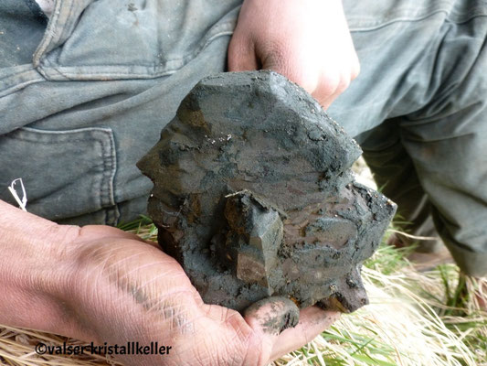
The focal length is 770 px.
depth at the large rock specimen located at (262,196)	415 mm.
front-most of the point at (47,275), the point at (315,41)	The point at (47,275).
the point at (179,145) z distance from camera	407 mm.
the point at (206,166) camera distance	411 mm.
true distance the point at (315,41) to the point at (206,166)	138 mm.
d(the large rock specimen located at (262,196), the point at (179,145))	52 mm.
